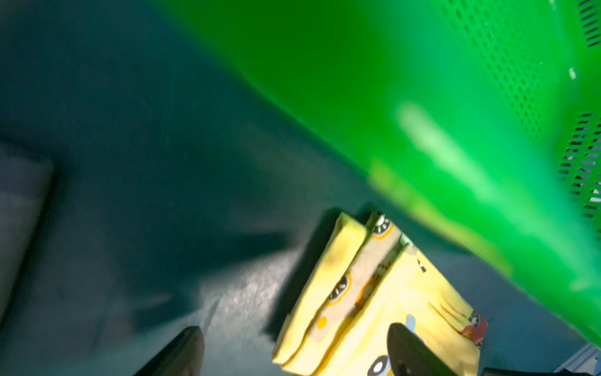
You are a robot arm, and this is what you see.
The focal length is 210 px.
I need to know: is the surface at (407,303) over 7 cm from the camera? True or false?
true
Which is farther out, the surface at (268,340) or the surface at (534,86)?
the surface at (534,86)
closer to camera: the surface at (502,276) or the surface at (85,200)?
the surface at (85,200)
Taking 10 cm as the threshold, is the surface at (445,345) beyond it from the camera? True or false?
true
